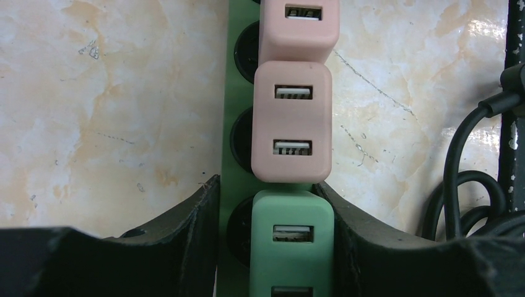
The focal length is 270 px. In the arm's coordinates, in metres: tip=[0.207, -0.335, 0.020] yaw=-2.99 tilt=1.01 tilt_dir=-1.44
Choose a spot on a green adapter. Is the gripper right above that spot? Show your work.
Green adapter: at (292, 215)
Going straight down, the gripper lands at: (266, 183)
Offset right in the image ≈ 0.006 m
Offset up in the image ≈ -0.010 m
Image right, in the arm's axes = (cos(yaw), sin(yaw)) = (cos(-2.99), sin(-2.99)) = (-0.989, -0.151)
Image up, in the arm's axes = (-sin(yaw), cos(yaw)) = (0.151, -0.989)
Move = offset right × image right + offset up × image up = 0.006 × (-0.989, -0.151) + (-0.010) × (0.151, -0.989) = (-0.007, 0.009) m
Goal = tip + move = (0.207, -0.335) + (-0.007, 0.009) = (0.200, -0.326) m
Length of the move = √((-0.007)² + 0.009²) = 0.011 m
Lined up (within 0.02 m)? 0.011 < 0.02, so yes
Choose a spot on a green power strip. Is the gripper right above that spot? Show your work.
Green power strip: at (241, 185)
Going straight down, the gripper lands at: (266, 183)
Offset right in the image ≈ -0.012 m
Offset up in the image ≈ -0.001 m
Image right, in the arm's axes = (cos(yaw), sin(yaw)) = (cos(-2.99), sin(-2.99)) = (-0.989, -0.151)
Image up, in the arm's axes = (-sin(yaw), cos(yaw)) = (0.151, -0.989)
Move = offset right × image right + offset up × image up = -0.012 × (-0.989, -0.151) + (-0.001) × (0.151, -0.989) = (0.012, 0.003) m
Goal = tip + move = (0.207, -0.335) + (0.012, 0.003) = (0.219, -0.332) m
Length of the move = √(0.012² + 0.003²) = 0.012 m
Lined up (within 0.02 m)? 0.012 < 0.02, so yes
